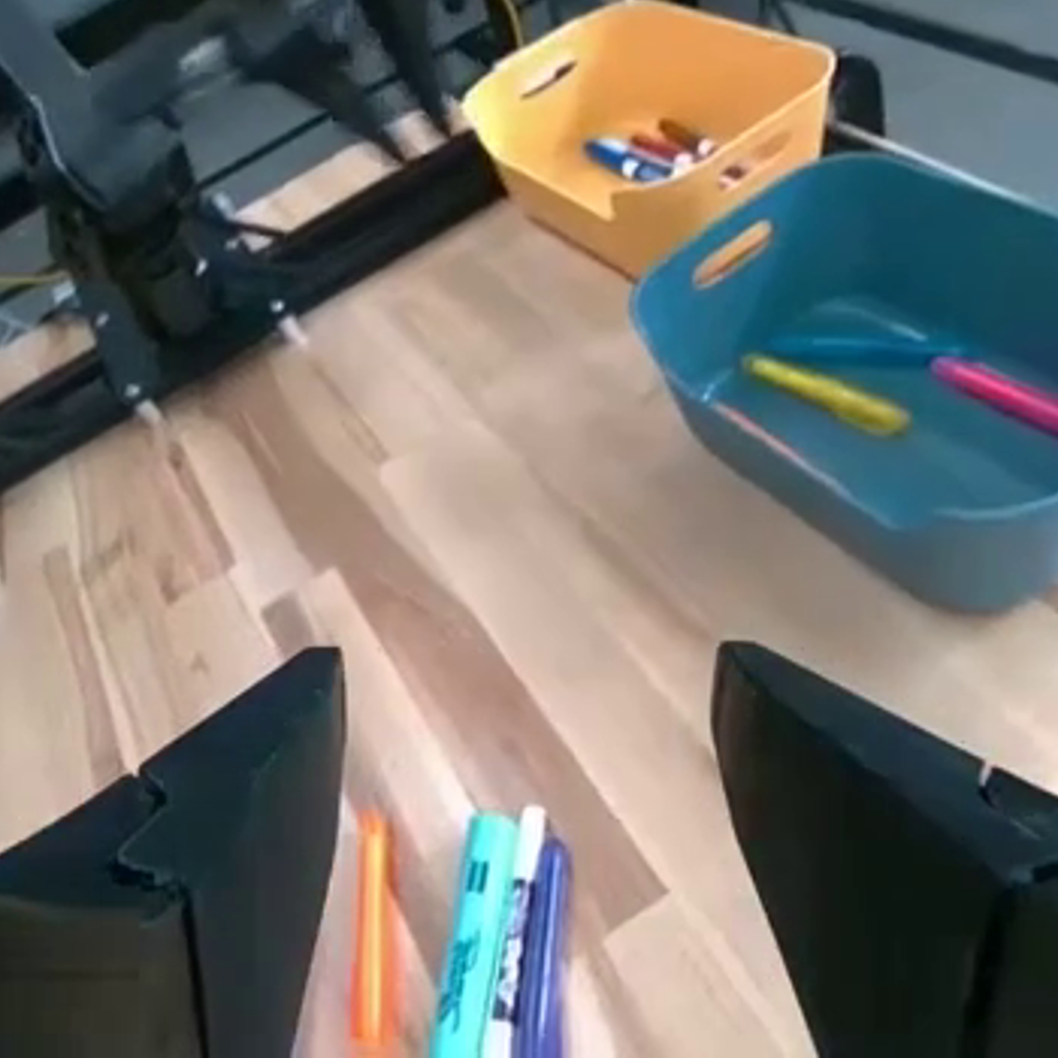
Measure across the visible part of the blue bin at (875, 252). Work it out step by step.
Real size ≈ 15.7 cm
Edges: (810, 521), (1021, 204)
Size in pixels = √((1021 - 810)² + (521 - 204)²) = 381 px
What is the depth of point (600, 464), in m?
0.490
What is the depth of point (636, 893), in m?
0.348
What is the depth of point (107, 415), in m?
0.648
